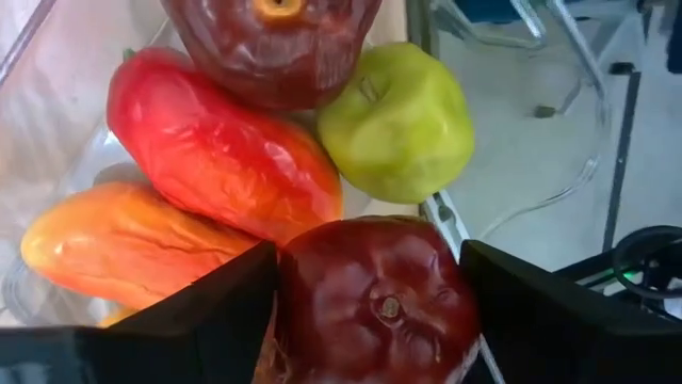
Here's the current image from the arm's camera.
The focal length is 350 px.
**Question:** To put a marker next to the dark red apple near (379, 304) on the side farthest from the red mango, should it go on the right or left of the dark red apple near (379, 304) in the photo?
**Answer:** Right.

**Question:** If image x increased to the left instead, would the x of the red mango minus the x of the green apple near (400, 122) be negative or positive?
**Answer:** Positive.

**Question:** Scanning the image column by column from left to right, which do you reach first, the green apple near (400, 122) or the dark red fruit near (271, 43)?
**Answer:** The dark red fruit.

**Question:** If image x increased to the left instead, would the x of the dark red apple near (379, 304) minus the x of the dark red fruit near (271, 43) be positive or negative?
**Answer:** Negative.

